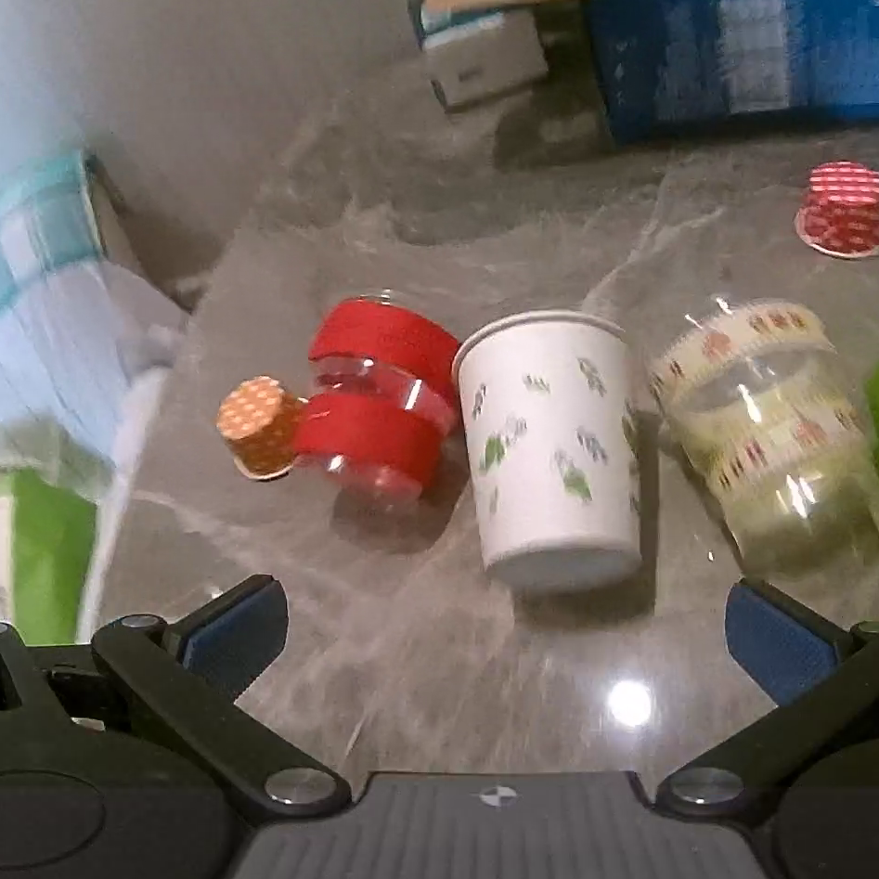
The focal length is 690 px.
<question>Would pulling the white printed paper cup at x=544, y=380 toward the orange baking cup at x=261, y=413 mean dragging it to the left in the image?</question>
<answer>yes</answer>
<question>Suppose the picture is spun 180°: on which side of the orange baking cup at x=261, y=413 does the white printed paper cup at x=544, y=380 land, right or left?</question>
<answer>left</answer>
